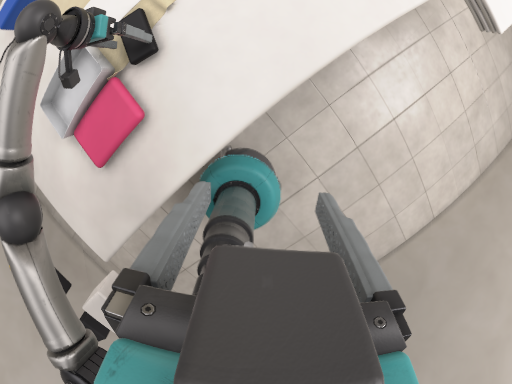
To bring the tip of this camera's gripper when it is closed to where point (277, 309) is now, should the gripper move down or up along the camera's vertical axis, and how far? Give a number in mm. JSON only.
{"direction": "down", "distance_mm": 16}

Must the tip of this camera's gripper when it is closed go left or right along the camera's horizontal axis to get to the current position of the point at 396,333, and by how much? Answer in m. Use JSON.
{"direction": "right", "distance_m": 0.035}

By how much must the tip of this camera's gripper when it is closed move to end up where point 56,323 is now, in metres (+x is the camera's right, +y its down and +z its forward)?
(-0.294, 0.186, 0.023)

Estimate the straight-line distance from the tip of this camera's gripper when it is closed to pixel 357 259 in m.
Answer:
0.089

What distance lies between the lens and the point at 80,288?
140.0 centimetres

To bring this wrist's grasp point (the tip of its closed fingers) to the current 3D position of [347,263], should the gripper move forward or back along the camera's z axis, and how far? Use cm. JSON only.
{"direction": "back", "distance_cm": 7.1}

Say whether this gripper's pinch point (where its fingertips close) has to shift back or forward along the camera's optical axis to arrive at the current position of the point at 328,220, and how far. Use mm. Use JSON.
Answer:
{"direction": "back", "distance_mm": 34}

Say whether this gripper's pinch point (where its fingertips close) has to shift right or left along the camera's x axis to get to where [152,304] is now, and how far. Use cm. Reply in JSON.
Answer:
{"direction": "left", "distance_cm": 3.6}

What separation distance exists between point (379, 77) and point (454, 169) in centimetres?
92.5

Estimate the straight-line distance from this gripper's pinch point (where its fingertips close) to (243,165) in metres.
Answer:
0.703

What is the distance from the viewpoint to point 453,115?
1041 millimetres

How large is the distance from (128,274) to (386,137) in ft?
4.609

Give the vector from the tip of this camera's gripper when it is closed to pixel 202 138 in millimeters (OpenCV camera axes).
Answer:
(-118, -116, 283)

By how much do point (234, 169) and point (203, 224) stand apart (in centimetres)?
70.5

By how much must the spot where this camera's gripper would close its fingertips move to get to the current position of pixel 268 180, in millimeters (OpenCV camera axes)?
(43, -49, 715)

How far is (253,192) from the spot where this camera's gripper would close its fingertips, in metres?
0.717

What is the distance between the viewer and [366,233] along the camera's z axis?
1.429 metres

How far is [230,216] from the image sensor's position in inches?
25.82

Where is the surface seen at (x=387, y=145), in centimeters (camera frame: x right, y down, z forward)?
(79.1, -28.0, 117.2)

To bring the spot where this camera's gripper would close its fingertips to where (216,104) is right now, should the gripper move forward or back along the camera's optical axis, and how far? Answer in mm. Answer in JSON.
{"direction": "forward", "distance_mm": 253}
